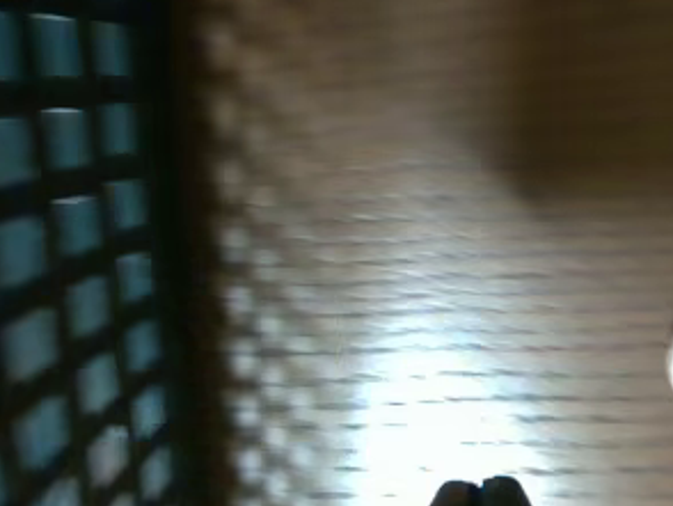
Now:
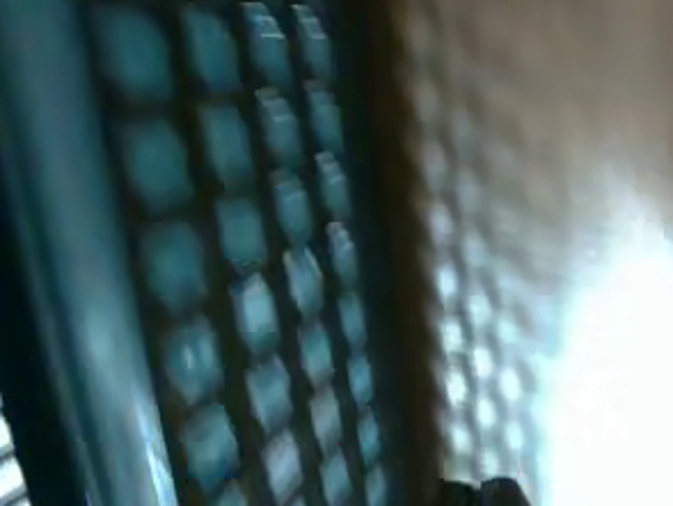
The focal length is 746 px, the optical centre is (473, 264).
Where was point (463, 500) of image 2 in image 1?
on the gripper
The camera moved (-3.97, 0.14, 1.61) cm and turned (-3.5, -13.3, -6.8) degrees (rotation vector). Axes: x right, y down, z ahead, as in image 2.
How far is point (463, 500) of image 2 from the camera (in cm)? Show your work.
Same point in image 1: it moves with the camera, so can't triangulate
Depth ~ 8.4 cm
